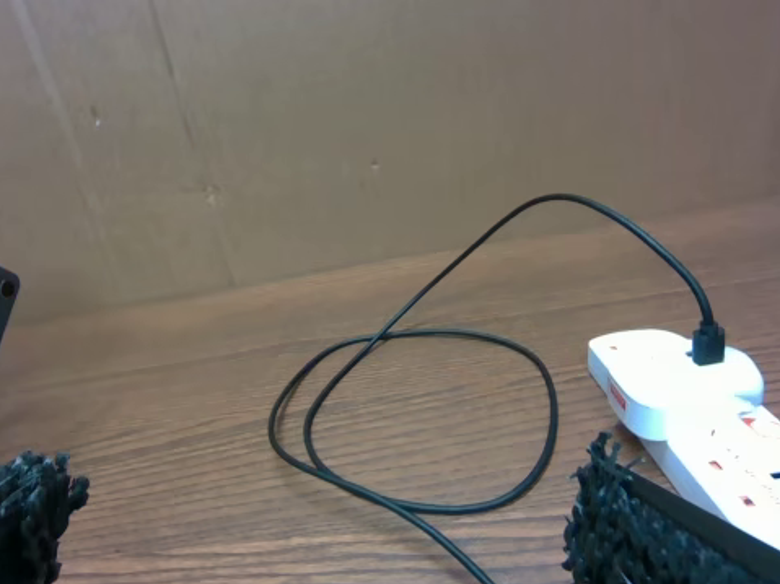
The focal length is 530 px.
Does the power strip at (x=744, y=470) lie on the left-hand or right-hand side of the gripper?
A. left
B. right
B
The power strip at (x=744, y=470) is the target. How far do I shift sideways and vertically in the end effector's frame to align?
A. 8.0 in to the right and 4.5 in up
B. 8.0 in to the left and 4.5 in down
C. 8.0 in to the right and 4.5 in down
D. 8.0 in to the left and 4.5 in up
C
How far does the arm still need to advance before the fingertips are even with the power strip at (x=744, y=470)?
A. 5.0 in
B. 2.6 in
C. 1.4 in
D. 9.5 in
A
